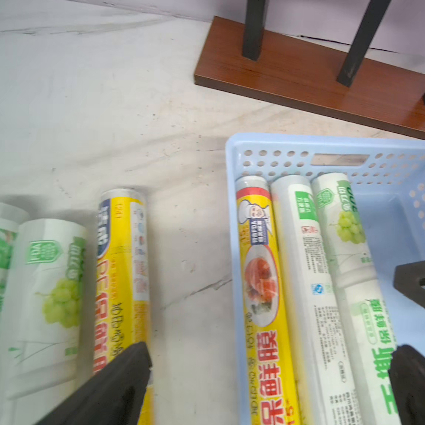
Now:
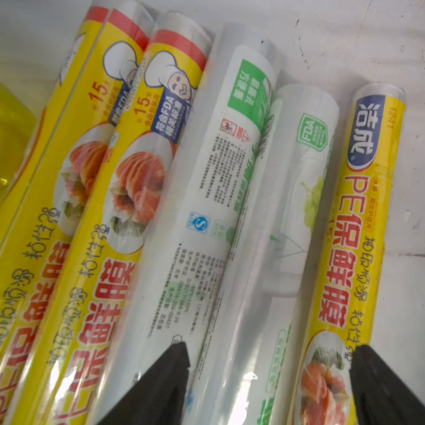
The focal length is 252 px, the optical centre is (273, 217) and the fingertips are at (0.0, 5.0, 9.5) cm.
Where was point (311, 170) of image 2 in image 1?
[46, 278]
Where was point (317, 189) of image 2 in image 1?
[60, 289]
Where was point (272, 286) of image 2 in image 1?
[18, 389]
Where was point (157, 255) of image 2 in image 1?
out of view
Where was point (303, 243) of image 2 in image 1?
[51, 338]
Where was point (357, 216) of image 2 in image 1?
[104, 292]
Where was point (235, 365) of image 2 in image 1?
out of view
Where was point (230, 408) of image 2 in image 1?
out of view
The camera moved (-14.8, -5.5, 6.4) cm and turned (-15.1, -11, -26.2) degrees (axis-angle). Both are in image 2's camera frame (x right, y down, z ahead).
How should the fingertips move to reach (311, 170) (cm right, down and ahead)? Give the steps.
Same point in image 1: (46, 278)
Lens distortion: small
Without the rotation = (46, 278) rotated by (15.1, 11, 26.2) degrees = (128, 125)
Parallax in x = 128 - 311 = -183 px
Pixels from centre = 128 - 273 = -145 px
Depth = (focal length · move right - pixels from centre · move ahead) / parallax = (252 · (-14.8) - (-145) · 6.4) / (-183) = (-3729.6 - (-928)) / (-183) = -2801.6 / (-183) = 15.3 cm
Right of the camera ≈ 2.3 cm
Down from the camera ≈ -2.7 cm
Offset = (right, down, depth) - fingertips = (2.3, -2.7, 15.3) - (0.0, 5.0, 9.5) = (2.3, -7.7, 5.8) cm
Between the fingers? no
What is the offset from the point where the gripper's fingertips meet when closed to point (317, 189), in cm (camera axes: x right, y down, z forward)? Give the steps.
Same point in image 1: (60, 289)
Lens distortion: small
Without the rotation = (60, 289) rotated by (15.1, 11, 26.2) degrees = (135, 140)
Parallax in x = 135 - 317 = -182 px
Pixels from centre = 135 - 273 = -138 px
Depth = (focal length · move right - pixels from centre · move ahead) / parallax = (252 · (-14.8) - (-138) · 6.4) / (-182) = (-3729.6 - (-883.2)) / (-182) = -2846.4 / (-182) = 15.6 cm
Right of the camera = (x - centre x) · depth / focal length = (317 - 273) · 15.6 / 252 = 2.7 cm
Down from the camera = (y - centre y) · depth / focal length = (189 - 217) · 15.6 / 252 = -1.7 cm
Offset = (right, down, depth) - fingertips = (2.7, -1.7, 15.6) - (0.0, 5.0, 9.5) = (2.7, -6.7, 6.1) cm
Between the fingers? no
